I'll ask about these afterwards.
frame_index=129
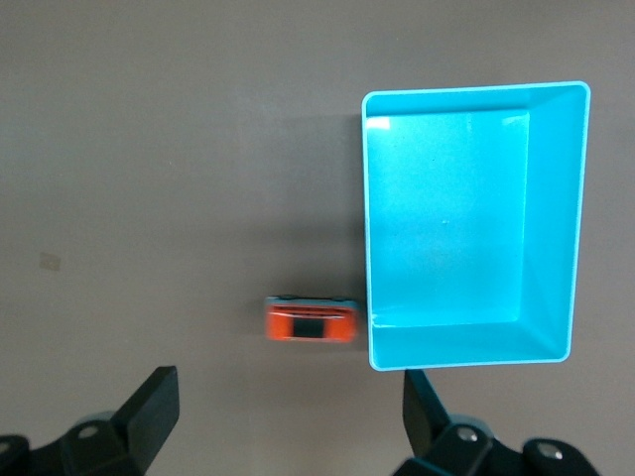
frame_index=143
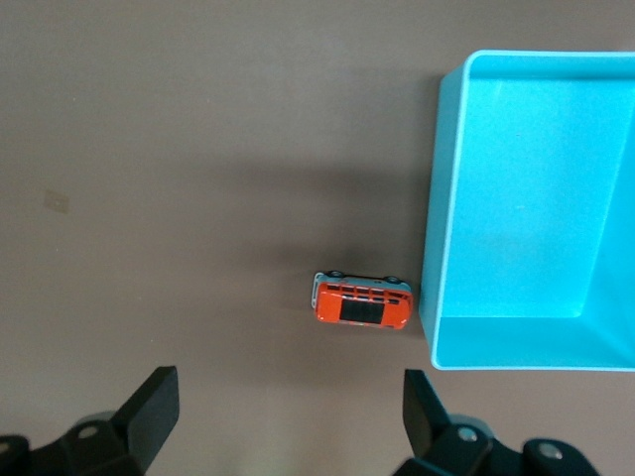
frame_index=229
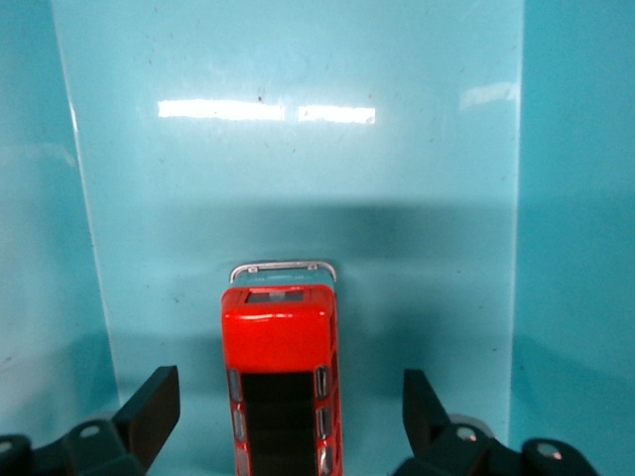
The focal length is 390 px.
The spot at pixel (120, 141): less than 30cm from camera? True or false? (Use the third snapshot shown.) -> true
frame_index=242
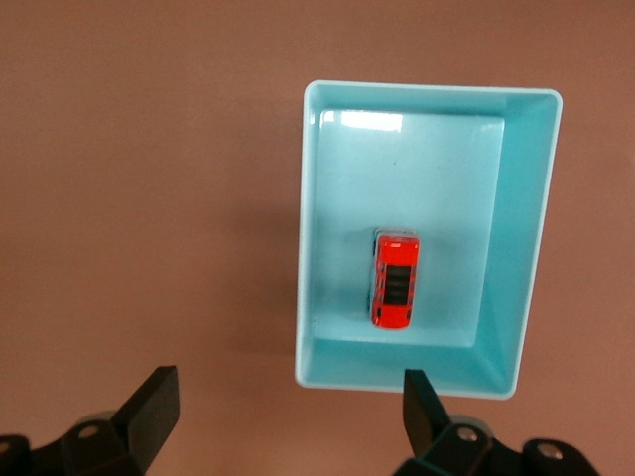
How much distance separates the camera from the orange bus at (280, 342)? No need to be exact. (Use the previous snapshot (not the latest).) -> roughly 15cm
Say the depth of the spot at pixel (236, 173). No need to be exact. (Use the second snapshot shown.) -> roughly 45cm
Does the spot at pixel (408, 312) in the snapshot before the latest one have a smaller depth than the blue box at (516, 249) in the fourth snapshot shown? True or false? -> true
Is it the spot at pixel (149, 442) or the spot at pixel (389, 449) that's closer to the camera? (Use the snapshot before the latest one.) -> the spot at pixel (149, 442)
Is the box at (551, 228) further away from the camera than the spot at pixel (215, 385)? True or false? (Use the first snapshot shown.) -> false
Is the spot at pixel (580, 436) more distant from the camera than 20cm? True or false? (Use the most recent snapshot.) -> true
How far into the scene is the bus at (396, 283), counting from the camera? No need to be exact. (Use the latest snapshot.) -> roughly 44cm
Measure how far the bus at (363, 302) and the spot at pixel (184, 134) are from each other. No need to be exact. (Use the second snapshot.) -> roughly 28cm
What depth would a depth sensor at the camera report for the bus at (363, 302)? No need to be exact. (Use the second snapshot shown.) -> roughly 42cm
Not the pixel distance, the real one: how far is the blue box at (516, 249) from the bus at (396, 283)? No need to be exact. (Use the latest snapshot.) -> roughly 14cm
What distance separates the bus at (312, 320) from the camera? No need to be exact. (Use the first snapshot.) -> roughly 47cm
